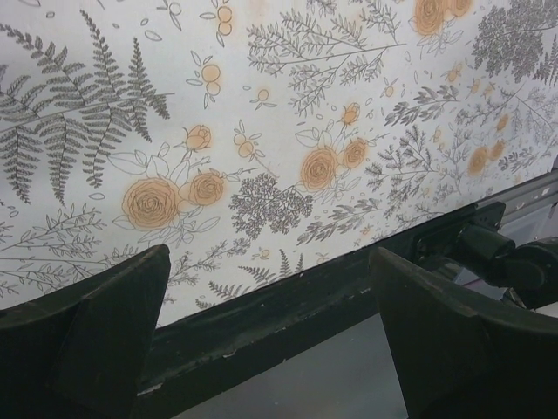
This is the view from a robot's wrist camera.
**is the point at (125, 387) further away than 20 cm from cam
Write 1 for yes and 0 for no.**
0

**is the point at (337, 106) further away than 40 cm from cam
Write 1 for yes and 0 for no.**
0

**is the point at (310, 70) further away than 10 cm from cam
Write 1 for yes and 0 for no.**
1

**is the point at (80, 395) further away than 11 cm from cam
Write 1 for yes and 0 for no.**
0

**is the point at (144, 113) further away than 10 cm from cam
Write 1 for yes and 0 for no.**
1

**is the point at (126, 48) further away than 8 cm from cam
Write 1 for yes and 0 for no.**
1

